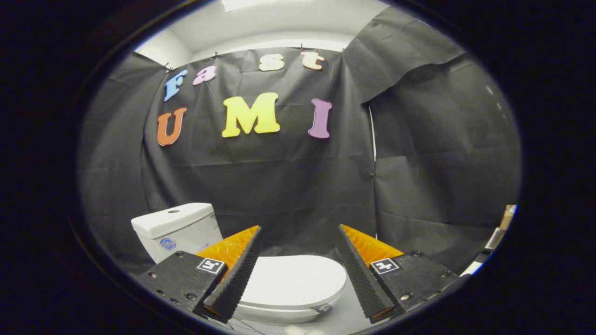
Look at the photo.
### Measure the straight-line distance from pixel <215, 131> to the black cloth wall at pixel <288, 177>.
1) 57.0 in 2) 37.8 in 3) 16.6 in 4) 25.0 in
4) 25.0 in

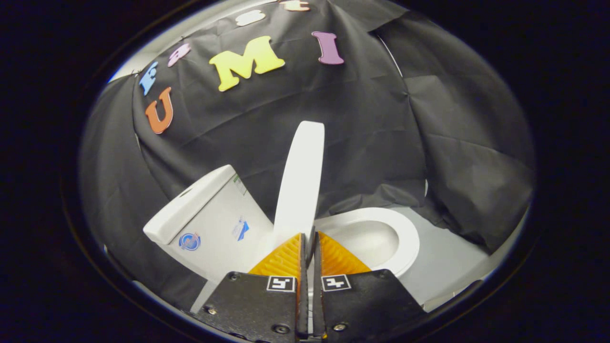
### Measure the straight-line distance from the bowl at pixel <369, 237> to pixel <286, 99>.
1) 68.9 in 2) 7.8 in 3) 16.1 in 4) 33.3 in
4) 33.3 in

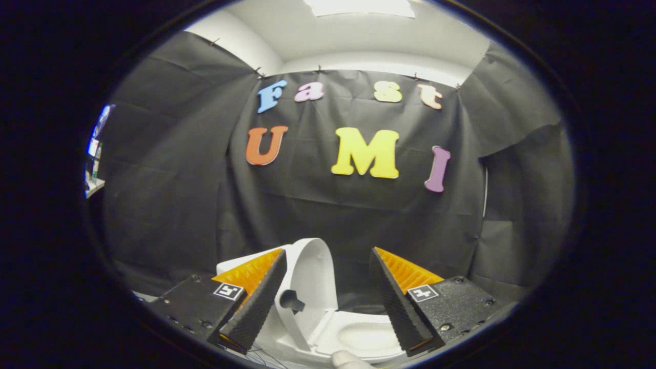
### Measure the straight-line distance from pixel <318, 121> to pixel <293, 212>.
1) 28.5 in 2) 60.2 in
1) 28.5 in

